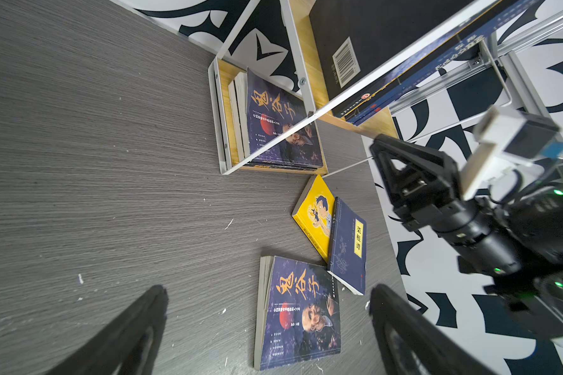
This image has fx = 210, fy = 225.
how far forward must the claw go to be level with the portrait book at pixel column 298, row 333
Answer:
Approx. 15.4cm
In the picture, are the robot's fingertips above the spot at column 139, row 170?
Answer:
No
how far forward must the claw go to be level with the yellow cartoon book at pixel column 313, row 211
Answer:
Approx. 34.3cm
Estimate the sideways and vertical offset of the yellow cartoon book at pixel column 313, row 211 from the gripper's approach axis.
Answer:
Right 11.1cm; down 19.8cm
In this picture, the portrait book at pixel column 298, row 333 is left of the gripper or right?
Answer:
Right
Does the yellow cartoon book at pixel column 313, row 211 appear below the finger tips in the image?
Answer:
No
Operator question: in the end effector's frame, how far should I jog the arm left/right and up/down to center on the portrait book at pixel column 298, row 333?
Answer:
Right 5.7cm; down 30.5cm
